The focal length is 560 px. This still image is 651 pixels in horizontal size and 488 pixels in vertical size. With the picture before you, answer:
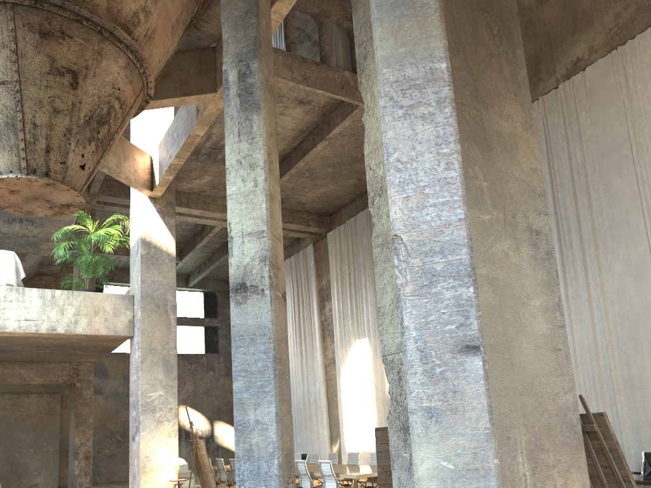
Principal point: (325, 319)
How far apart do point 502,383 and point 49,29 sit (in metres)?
4.24

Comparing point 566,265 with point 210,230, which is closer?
point 566,265

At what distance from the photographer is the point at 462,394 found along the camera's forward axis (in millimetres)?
2184

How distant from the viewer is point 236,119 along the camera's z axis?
4.19 m

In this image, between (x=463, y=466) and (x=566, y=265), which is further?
(x=566, y=265)

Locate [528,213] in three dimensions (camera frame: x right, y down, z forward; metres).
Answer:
(1.37, -0.72, 3.78)

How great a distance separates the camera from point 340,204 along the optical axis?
1977cm

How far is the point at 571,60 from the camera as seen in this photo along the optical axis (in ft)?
40.3

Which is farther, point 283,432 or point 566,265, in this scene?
point 566,265

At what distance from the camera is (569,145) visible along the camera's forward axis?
12073mm

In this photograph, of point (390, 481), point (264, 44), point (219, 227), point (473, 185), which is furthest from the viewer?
point (219, 227)

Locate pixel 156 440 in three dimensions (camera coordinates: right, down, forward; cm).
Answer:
(-269, 192, 886)

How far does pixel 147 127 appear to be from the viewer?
9.87 m

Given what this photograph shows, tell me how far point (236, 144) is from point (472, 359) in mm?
2739

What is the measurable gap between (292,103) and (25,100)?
9.92 meters

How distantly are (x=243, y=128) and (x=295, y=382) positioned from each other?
1841 cm

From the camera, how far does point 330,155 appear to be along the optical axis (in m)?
16.2

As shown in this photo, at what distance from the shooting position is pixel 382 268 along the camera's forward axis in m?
3.71

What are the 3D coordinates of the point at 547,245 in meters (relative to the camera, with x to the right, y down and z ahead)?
(1.52, -0.51, 3.82)

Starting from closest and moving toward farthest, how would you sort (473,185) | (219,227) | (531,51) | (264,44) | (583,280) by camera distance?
(473,185)
(264,44)
(583,280)
(531,51)
(219,227)

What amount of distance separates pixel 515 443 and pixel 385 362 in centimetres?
92

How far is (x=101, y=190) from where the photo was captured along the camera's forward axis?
54.3 ft

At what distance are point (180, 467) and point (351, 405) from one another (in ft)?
81.7
